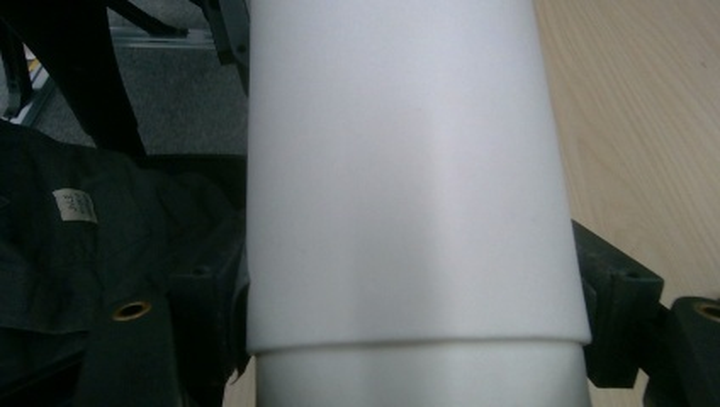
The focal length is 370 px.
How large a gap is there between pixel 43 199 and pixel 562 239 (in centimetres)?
37.9

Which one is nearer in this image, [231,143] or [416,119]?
[416,119]

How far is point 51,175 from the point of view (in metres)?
0.321

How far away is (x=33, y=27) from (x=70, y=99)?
10.7cm

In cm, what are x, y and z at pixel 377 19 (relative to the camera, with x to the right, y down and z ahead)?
(0.3, -3.4, 6.8)

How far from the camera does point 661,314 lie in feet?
0.219

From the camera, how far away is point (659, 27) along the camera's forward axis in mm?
367

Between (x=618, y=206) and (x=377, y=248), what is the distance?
0.265 meters

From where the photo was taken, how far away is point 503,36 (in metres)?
0.073

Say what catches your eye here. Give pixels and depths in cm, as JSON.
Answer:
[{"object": "white wall", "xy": [408, 170], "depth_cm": 6.3}]

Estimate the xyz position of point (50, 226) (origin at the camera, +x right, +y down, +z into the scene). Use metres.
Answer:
(-0.246, 0.018, 0.292)

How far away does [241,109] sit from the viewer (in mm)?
1104

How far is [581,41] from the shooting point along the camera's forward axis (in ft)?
1.146

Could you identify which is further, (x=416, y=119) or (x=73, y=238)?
(x=73, y=238)

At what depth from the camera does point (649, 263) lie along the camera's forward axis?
0.772 ft

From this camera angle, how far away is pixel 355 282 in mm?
60

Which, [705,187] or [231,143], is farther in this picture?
[231,143]

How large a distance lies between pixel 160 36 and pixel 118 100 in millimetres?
1017
